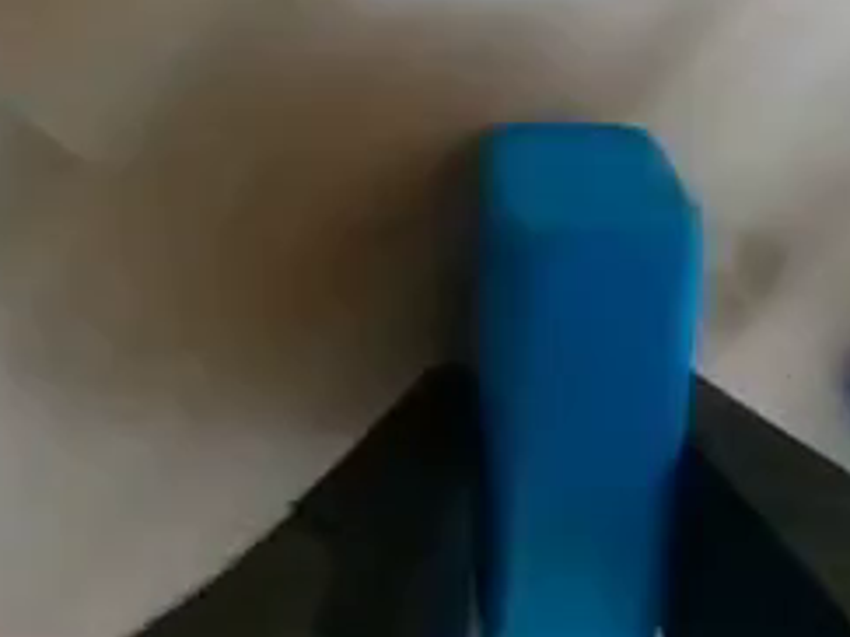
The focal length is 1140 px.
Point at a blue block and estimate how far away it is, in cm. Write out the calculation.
Pixel: (582, 414)
Endpoints: (480, 486), (669, 486)
Size in the image = 669 - 480 = 189 px
Real size ≈ 1.4 cm
Depth = focal length * real size / size in the image = 1140 * 1.4 / 189 = 8.4 cm
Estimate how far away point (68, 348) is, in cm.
9.8
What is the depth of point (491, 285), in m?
0.081
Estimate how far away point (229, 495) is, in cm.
10.8
